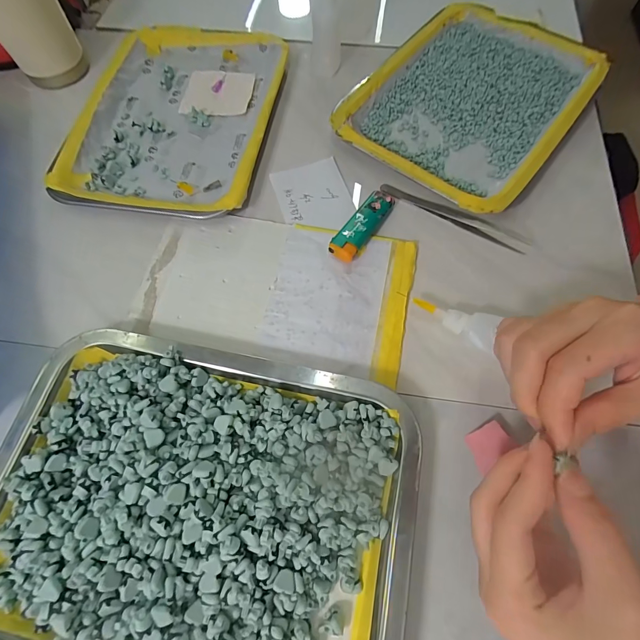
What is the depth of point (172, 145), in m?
0.37
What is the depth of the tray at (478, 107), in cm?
37.4
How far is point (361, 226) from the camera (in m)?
0.31
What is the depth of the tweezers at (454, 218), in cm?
32.7
